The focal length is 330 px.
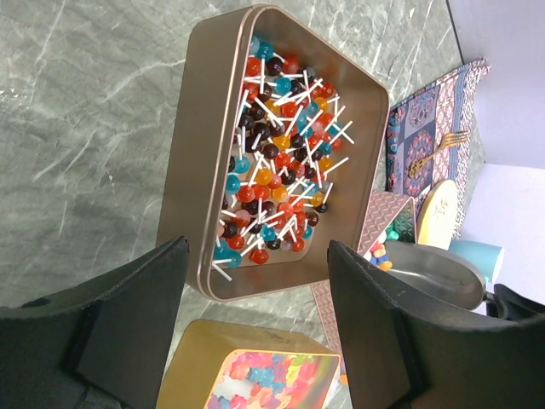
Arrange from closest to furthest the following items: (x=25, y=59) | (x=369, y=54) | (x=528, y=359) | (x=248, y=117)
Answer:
1. (x=528, y=359)
2. (x=25, y=59)
3. (x=248, y=117)
4. (x=369, y=54)

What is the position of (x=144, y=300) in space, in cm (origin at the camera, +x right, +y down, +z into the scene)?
(-3.8, 2.8, 9.9)

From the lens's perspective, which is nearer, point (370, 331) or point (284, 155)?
point (370, 331)

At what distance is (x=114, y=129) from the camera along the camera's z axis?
198 millimetres

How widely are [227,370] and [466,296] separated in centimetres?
33.8

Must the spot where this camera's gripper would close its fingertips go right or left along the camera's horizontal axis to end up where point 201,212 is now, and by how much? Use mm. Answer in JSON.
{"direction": "left", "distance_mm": 35}

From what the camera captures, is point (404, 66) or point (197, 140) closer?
point (197, 140)

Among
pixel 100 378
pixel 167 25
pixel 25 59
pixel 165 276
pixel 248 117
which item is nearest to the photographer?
pixel 100 378

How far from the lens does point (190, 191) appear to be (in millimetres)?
205

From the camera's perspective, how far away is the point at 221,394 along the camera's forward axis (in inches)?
12.16

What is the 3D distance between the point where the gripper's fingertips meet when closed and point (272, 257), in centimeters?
17.3

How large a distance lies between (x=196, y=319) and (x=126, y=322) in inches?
7.80

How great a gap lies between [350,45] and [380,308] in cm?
33.4

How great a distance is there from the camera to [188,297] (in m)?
0.26

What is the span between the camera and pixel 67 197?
18.7 centimetres

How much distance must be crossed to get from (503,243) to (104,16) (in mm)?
956

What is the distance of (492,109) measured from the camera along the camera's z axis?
0.72m

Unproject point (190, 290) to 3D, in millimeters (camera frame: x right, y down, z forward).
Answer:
(-64, 67, 263)

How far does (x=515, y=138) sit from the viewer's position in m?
0.77

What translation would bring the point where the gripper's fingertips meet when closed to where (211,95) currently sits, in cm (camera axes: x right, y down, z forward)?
(-2.9, -8.3, 4.6)

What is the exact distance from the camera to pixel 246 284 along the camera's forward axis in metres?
0.25

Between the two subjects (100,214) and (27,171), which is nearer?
(27,171)

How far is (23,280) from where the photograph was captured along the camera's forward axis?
180mm

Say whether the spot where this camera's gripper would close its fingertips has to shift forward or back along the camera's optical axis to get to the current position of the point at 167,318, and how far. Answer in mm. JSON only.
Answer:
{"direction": "back", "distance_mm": 28}

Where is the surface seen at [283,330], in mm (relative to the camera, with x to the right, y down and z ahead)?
(13, 135, 364)

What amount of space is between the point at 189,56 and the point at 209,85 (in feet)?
0.12

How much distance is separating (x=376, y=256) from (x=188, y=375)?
0.30 meters
